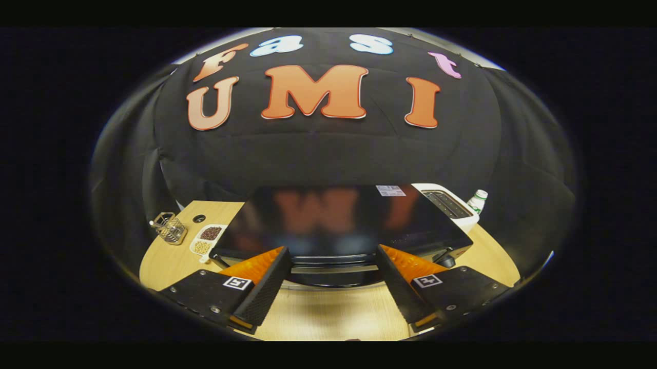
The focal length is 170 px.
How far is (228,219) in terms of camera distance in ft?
1.744

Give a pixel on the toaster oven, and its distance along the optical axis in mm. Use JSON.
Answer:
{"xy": [339, 225], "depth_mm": 231}

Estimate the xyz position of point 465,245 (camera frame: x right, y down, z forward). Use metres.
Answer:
(0.192, 0.090, 0.173)

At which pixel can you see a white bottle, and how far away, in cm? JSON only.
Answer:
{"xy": [477, 201], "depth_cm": 36.0}

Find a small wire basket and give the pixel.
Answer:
(170,228)

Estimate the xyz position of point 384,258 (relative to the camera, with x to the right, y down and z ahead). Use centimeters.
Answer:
(4.3, 6.4, 12.5)

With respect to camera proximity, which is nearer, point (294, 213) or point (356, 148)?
point (294, 213)

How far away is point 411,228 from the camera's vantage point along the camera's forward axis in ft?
0.725

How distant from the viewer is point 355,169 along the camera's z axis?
27.74 inches

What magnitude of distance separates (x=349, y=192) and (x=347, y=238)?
0.459 ft

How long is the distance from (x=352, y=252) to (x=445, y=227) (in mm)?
158

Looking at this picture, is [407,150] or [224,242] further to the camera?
[407,150]

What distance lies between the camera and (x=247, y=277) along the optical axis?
0.088 m

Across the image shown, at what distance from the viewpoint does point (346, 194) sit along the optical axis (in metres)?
0.322

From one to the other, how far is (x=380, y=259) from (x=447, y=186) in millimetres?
860

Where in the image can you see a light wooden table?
[328, 318]

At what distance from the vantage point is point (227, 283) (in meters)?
0.068

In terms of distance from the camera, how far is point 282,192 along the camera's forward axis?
0.327m

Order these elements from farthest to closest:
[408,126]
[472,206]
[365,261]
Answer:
1. [408,126]
2. [472,206]
3. [365,261]

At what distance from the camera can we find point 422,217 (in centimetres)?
24.6

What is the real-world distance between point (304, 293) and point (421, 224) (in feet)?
0.911

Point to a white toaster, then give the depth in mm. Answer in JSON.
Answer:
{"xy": [451, 205], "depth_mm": 371}

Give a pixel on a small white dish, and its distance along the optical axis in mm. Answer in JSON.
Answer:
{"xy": [207, 240], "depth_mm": 393}
